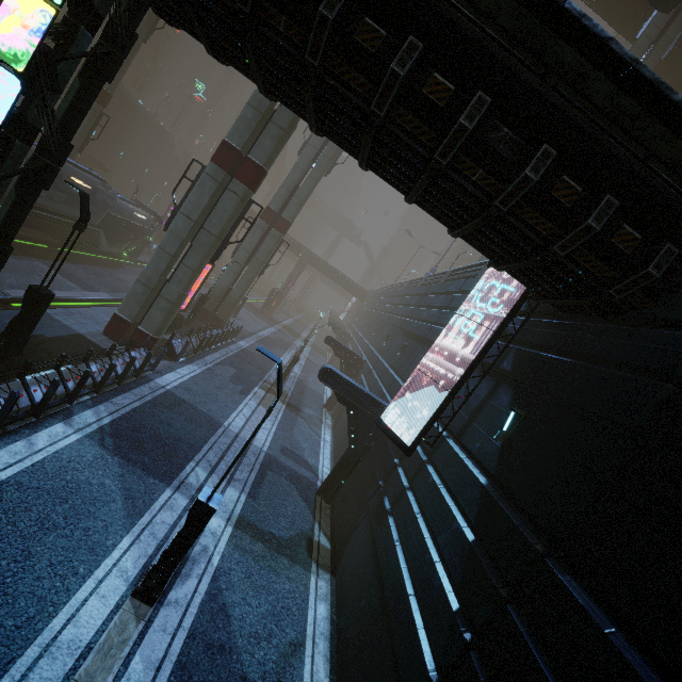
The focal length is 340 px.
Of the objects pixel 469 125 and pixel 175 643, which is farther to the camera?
pixel 175 643

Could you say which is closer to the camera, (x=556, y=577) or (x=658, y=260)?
(x=556, y=577)

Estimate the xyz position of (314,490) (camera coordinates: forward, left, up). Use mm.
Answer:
(14883, 1139, -6534)

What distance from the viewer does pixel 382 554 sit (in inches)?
354

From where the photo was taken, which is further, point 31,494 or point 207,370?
point 207,370

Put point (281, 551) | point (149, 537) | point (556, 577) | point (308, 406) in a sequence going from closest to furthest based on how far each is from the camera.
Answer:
point (556, 577) < point (149, 537) < point (281, 551) < point (308, 406)

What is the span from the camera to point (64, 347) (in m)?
12.8

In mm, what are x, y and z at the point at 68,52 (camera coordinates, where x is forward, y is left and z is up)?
(7832, 6253, 6621)

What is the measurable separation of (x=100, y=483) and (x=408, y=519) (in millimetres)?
7985

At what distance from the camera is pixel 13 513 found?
272 inches

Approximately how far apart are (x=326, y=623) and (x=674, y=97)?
12790 mm

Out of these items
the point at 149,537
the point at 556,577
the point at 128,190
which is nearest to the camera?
the point at 556,577

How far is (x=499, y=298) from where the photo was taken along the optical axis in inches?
478

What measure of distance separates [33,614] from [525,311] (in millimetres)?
12734

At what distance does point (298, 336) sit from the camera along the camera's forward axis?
51031mm

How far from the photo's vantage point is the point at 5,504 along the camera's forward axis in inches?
274

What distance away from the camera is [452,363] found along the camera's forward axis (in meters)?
12.8

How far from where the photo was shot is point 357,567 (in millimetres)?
10078

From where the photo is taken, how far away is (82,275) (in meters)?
23.2

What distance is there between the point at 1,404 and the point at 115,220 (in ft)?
71.4

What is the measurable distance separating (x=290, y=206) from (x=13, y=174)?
19096mm

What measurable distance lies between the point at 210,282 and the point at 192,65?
4555 cm

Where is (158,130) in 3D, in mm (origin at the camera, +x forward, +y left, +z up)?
(49844, 26713, 30763)
